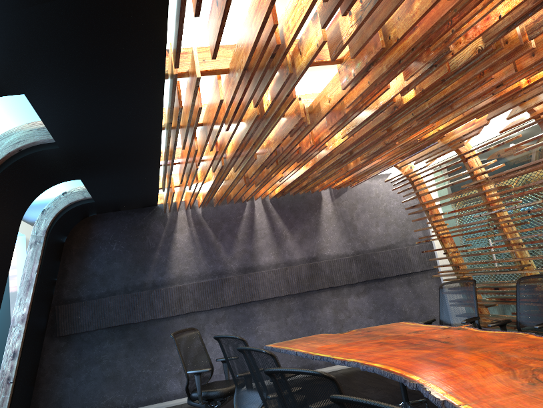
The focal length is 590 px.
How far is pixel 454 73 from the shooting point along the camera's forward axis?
435 cm

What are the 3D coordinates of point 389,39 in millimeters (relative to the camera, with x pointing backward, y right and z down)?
(-3475, 728, -1002)

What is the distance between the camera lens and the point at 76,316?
9503 mm

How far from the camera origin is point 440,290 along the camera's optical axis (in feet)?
25.8

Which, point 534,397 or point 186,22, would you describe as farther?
point 186,22

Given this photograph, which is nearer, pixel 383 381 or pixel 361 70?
pixel 361 70

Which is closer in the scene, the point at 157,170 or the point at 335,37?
the point at 335,37

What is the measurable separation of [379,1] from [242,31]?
893mm

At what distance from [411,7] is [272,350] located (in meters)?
5.36

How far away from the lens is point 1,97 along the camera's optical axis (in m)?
5.10

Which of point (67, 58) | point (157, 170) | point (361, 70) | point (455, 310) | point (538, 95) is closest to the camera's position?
point (67, 58)

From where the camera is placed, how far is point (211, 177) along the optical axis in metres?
7.54

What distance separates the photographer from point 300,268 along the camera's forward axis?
10.3 m

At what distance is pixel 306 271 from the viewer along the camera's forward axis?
405 inches

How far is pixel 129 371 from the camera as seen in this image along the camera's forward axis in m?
9.57

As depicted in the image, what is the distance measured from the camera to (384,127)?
5815 mm

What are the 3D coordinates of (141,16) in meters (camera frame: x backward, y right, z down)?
(-2.82, -0.65, -0.93)

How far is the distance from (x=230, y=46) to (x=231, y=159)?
2351mm

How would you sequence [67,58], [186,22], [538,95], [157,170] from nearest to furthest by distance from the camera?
[67,58]
[186,22]
[538,95]
[157,170]

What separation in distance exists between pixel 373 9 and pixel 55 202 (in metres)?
6.34

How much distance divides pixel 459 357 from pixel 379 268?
5574 mm

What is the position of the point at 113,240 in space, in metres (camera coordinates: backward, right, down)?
(-9.77, -2.57, 0.58)

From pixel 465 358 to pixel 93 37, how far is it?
3.76m
